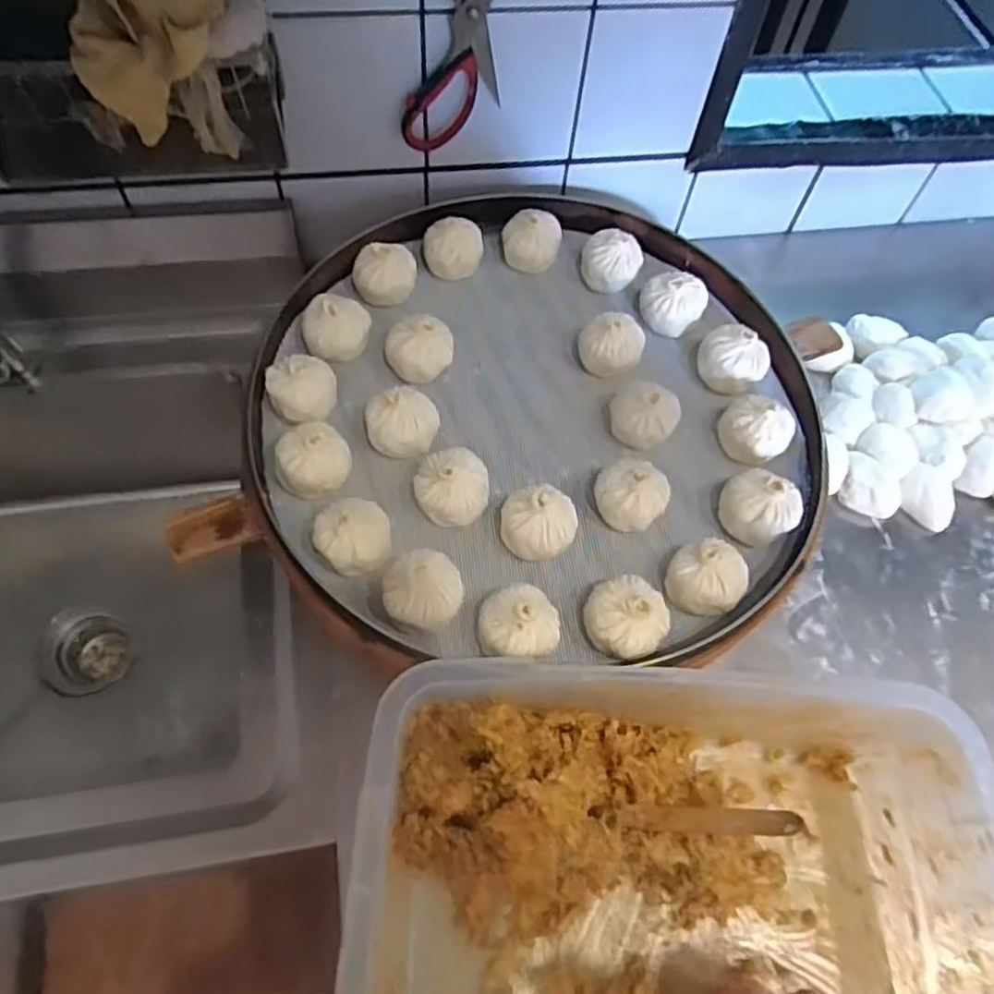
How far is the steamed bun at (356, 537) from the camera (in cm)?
56.7
